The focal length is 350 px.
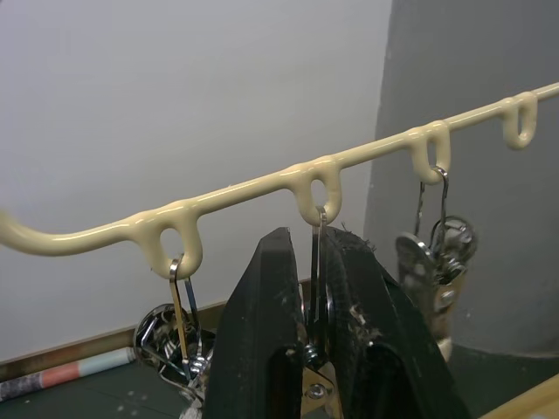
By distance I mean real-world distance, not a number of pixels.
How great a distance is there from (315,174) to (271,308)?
0.055 meters

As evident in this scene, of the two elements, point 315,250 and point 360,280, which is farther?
point 315,250

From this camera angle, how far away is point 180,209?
99 millimetres

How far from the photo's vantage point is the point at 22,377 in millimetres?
898

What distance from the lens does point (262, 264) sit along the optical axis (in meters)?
0.078

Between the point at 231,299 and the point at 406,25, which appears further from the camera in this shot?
the point at 406,25

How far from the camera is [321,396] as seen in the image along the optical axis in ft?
0.286

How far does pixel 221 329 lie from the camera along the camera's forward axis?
0.066m

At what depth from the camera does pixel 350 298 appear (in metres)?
0.067

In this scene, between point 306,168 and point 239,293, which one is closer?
point 239,293

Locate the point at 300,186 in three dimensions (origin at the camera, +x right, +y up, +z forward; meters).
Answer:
(0.007, 0.006, 0.106)

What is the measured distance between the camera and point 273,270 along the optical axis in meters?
0.076

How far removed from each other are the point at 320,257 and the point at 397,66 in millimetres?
897

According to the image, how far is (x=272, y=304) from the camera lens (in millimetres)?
66

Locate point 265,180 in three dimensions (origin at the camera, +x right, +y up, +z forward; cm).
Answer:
(-0.4, 0.8, 10.7)

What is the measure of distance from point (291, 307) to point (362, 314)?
13 millimetres

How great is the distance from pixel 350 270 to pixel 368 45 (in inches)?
36.19
